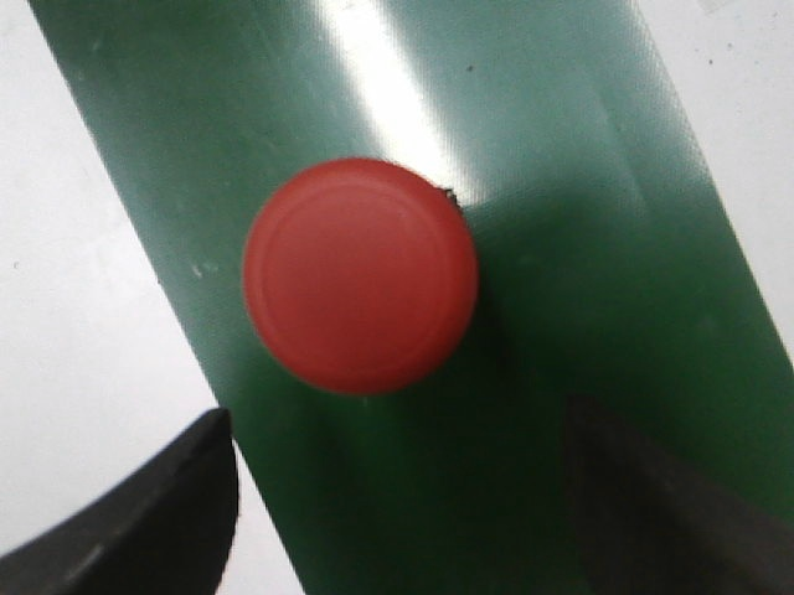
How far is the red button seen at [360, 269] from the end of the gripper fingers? 1.6 inches
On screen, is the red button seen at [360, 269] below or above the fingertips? above
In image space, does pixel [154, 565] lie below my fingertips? yes
